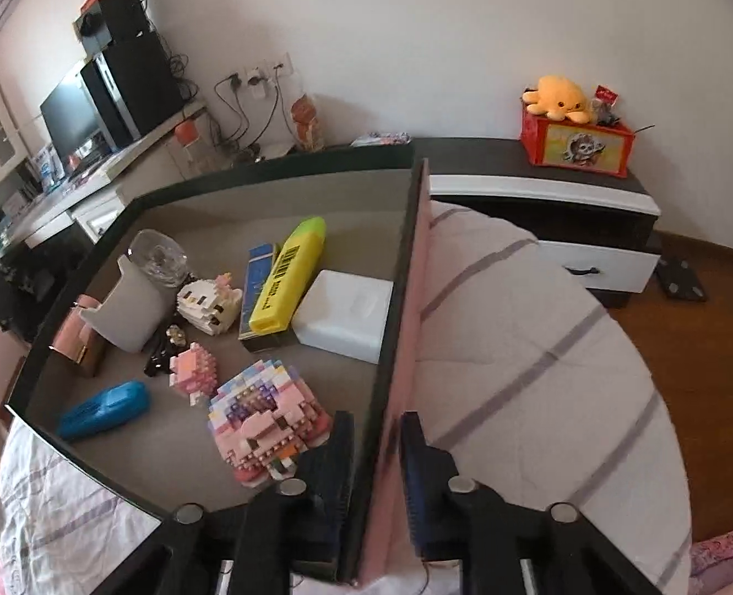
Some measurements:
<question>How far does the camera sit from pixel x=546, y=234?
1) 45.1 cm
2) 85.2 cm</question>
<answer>2</answer>
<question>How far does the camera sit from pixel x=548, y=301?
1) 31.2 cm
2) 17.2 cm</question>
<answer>2</answer>
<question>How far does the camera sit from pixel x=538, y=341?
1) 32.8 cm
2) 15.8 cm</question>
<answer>2</answer>
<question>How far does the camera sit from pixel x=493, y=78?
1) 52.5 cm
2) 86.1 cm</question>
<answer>2</answer>
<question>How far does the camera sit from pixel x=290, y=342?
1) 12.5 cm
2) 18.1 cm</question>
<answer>2</answer>
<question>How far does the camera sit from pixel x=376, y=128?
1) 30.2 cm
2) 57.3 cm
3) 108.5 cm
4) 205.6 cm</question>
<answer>3</answer>
